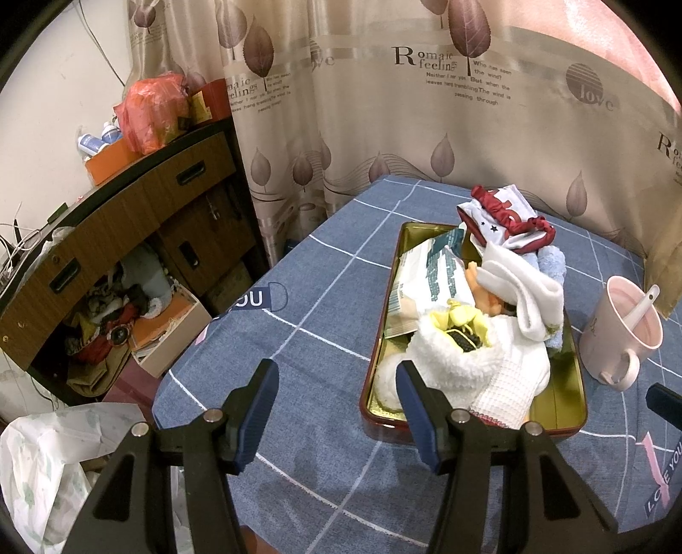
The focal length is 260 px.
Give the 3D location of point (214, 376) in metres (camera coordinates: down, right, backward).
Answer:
(0.082, -0.120, -0.228)

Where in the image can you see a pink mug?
(622, 336)

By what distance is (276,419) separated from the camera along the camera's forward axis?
0.20m

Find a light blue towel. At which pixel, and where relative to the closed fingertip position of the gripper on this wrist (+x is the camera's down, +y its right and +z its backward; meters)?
[550, 260], offset (-0.067, 0.203, -0.056)

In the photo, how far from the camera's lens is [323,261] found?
0.33 metres

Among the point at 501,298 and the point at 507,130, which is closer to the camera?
the point at 501,298

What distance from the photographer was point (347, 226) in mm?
377

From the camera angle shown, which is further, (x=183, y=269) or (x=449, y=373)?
(x=183, y=269)

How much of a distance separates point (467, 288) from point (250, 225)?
79.1 cm

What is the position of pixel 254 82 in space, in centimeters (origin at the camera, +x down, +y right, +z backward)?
(-43.3, -16.8, -38.7)

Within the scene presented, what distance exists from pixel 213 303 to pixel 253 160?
55.5 centimetres

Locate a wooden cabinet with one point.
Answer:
[106,222]

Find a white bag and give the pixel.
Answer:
[46, 468]

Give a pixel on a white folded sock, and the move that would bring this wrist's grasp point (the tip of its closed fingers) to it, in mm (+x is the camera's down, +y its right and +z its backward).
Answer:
[524,290], offset (-37, 130, -17)

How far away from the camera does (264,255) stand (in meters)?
0.92

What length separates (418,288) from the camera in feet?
0.71

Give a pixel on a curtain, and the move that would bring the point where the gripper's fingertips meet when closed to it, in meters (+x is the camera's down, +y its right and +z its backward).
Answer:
(426,106), offset (-0.380, 0.166, -0.241)

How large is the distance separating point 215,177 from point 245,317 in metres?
0.55

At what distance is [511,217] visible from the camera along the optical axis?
242mm

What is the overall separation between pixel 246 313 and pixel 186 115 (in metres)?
0.66

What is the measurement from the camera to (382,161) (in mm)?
520

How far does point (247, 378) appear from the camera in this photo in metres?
0.23

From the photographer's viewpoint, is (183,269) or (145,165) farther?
(183,269)
